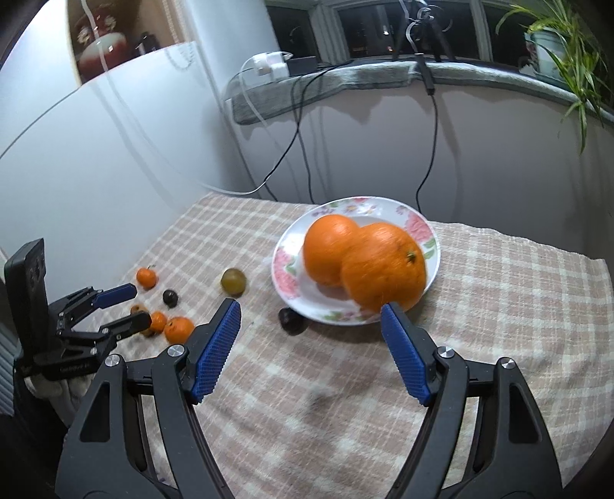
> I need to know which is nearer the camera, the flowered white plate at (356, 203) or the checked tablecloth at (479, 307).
the checked tablecloth
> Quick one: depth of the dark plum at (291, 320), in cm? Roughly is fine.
22 centimeters
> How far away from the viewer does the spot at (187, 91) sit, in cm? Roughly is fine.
42 centimeters
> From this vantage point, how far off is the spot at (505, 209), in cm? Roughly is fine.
33 centimeters
